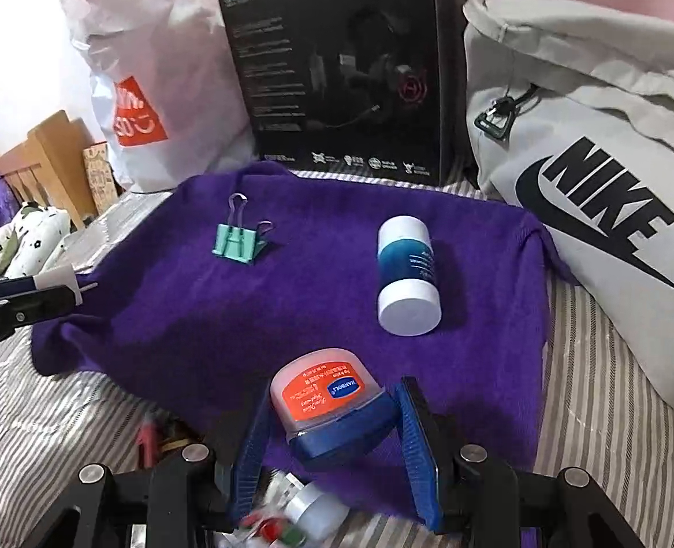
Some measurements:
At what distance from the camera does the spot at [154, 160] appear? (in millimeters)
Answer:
approx. 360 millimeters
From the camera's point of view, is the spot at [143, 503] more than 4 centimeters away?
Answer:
yep
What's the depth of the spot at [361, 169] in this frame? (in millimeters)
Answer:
approx. 354 millimeters
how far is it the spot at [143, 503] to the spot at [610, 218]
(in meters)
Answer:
approx. 0.241 meters
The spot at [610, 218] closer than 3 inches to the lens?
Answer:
nope
